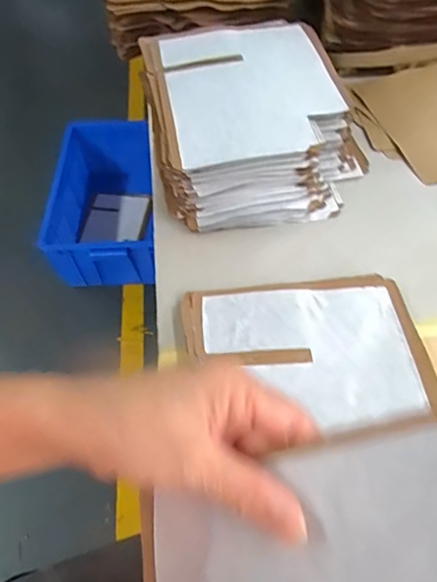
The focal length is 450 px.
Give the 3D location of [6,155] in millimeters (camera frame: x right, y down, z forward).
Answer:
(-916, -583, 1960)

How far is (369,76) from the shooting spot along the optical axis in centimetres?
63.1

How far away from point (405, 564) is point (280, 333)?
0.23m

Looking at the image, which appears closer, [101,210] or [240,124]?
[240,124]

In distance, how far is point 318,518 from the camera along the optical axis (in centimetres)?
21.4

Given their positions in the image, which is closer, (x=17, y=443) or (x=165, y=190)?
(x=17, y=443)

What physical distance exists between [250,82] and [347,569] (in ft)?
1.49

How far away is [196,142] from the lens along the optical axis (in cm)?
43.3

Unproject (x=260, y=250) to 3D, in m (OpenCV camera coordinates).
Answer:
(0.043, -0.042, 0.474)

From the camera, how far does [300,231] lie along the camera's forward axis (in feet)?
1.61

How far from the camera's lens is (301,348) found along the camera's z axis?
1.307 ft

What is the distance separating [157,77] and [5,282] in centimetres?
210.1

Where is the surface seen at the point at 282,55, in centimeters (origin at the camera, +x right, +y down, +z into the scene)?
(7.2, -26.8, 51.6)

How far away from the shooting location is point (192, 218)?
47.4cm

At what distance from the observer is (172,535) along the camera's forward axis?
240 mm

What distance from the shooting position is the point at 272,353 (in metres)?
0.39

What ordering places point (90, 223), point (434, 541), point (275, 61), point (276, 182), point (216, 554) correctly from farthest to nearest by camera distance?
point (90, 223) → point (275, 61) → point (276, 182) → point (216, 554) → point (434, 541)

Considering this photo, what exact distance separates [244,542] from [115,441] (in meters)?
0.08

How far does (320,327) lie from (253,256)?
0.11 meters

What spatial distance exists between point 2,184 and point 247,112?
189.3cm

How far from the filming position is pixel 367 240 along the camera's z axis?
0.48 m

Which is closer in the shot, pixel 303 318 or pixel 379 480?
pixel 379 480

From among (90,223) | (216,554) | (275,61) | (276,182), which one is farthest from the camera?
(90,223)
